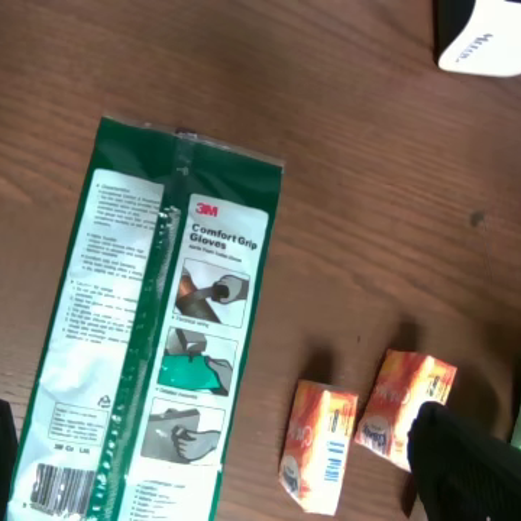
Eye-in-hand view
Looking from the camera, where would a wedge on the white scanner stop it from drifting sideways into the green package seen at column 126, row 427, right or left?
Answer: Left.
If this picture were projected onto a screen, which side would the white scanner be on for the audience in front: right or left?
Answer: Right.
With the gripper at the image centre, which of its sides is more likely to bump the green package, left or right?
Answer: Left.
